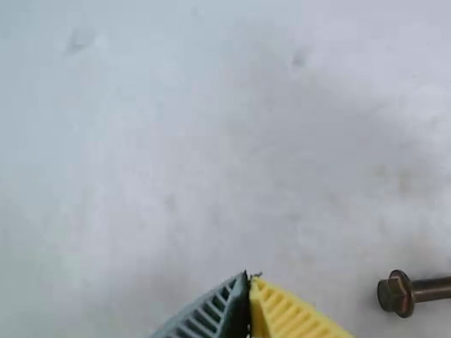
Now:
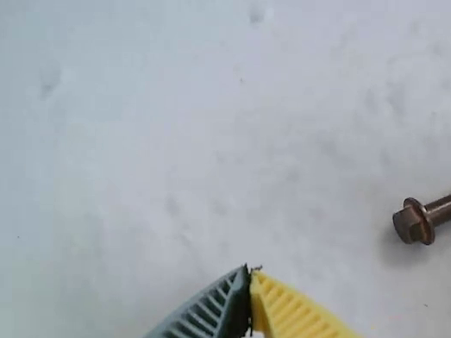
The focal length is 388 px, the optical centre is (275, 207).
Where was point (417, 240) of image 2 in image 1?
[394, 311]
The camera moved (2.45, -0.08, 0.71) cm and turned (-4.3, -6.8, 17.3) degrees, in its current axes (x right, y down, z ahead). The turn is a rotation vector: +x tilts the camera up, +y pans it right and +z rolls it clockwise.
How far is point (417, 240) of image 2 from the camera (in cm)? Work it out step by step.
Match in image 1: (394, 311)
Lens distortion: small
Without the rotation = (394, 311) rotated by (4.3, 6.8, -17.3) degrees = (466, 237)
Disparity in x = 466 - 417 = 49 px
Pixels from centre = 466 - 275 = 191 px
Depth = (focal length * move right - pixels from centre * move ahead) / disparity = (388 * 2.45 - 191 * 0.71) / 49 = (950.6 - 135.61) / 49 = 814.99 / 49 = 16.6 cm
